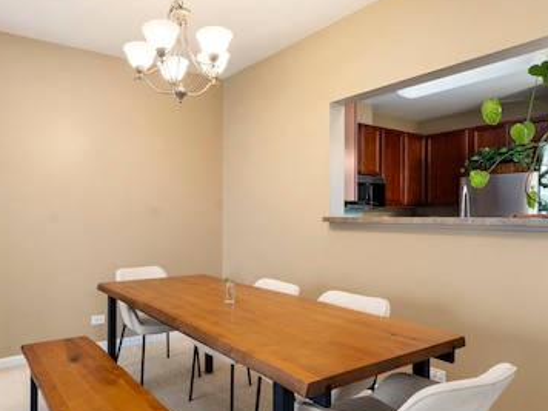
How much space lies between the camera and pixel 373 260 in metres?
2.95

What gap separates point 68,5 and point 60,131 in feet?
3.38

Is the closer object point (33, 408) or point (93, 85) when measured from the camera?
point (33, 408)

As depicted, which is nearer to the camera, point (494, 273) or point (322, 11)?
point (494, 273)

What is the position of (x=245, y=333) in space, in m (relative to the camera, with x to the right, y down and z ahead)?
(-0.12, 0.52, 1.61)

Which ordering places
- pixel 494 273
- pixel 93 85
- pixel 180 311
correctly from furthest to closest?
pixel 93 85
pixel 494 273
pixel 180 311

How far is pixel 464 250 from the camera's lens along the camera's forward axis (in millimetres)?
2509

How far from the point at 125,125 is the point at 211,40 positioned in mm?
1965

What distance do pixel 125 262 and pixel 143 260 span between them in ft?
0.61

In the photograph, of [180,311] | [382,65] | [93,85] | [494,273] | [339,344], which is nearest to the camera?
[339,344]

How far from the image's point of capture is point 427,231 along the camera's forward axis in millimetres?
2672

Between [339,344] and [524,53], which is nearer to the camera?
[339,344]

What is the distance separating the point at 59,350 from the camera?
7.02 ft

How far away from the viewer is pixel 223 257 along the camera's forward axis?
4.30 metres

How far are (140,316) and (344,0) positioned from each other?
8.70ft

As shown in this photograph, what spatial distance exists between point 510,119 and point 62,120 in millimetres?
4621

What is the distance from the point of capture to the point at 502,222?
2.31m

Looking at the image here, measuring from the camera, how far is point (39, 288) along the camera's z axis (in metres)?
3.09

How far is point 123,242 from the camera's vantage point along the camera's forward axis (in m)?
3.59

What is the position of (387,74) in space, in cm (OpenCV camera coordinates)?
(70, -85, 284)

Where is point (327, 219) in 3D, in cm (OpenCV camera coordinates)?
(37, 11, 319)

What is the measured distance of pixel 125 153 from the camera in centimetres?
361

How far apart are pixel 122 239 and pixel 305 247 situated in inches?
65.6
